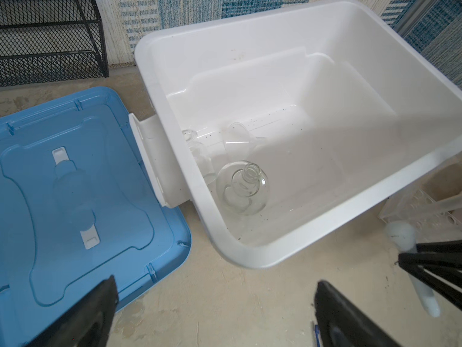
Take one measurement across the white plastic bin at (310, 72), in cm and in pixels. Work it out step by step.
Real size: about 23.3 cm
Edges: (235, 17), (357, 215)
Apparent size = sqrt((357 - 235)^2 + (215 - 17)^2) = 233 px
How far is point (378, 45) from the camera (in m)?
0.276
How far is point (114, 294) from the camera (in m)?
0.095
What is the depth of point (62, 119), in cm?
35.2
